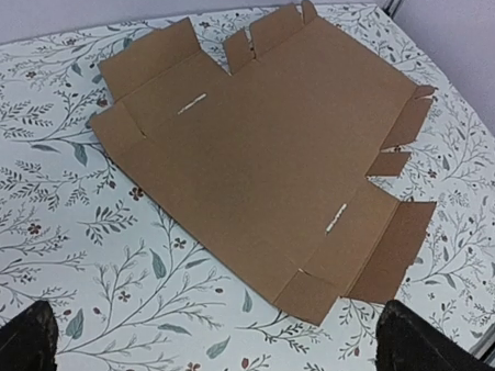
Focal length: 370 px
- Along the approach axis only, how far from the fingertips to the box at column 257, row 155 (m)? No need to be exact.
- Still 0.38 m.
- so is the box left of the tool tip or what
- Nope
